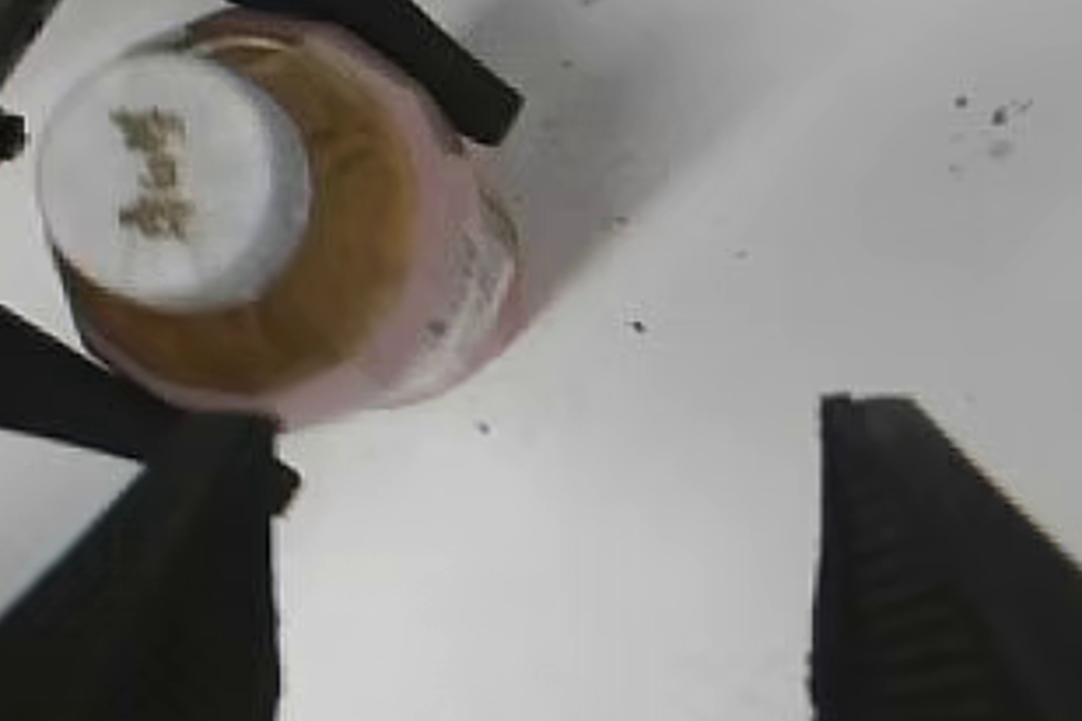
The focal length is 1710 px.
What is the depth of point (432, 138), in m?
0.249
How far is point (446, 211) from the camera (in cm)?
24.7
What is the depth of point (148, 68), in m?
0.200
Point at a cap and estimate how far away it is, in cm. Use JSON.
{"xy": [173, 176], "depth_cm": 19.7}
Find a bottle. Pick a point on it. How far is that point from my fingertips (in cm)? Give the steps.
Where the fingertips would meet: pixel (548, 540), depth ≈ 12.1 cm
Bottle: pixel (400, 285), depth ≈ 22.9 cm
Ahead = object depth - fingertip depth = 22.9 - 12.1 = 10.8 cm
Right of the fingertips ≈ -2.1 cm
Down from the fingertips ≈ -1.1 cm
Distance = √(ahead² + right² + down²) = √(10.8² + (-2.1)² + (-1.1)²) = 11.1 cm
